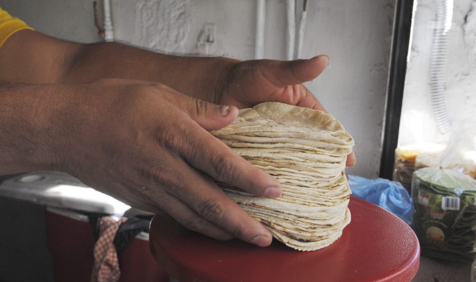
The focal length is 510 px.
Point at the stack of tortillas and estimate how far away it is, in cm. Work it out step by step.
Pixel: (295, 169)
Opposite edges: (264, 103), (327, 245)
Span in pixels = √((327 - 264)² + (245 - 103)²) = 155 px
Actual span ≈ 12.5 cm
Depth = focal length × actual span / span in pixels = 510 × 12.5 / 155 = 41.1 cm
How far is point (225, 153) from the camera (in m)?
0.367
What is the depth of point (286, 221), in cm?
40.8
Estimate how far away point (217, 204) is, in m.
0.382
